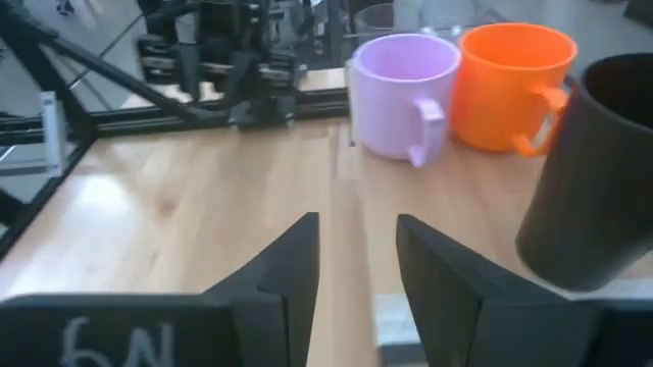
Say the depth of the orange mug seen at (517,54).
A) 630 millimetres B) 294 millimetres
B
In the real world, how wide is the lilac mug seen at (404,64)?
A) 46 millimetres B) 88 millimetres C) 24 millimetres
B
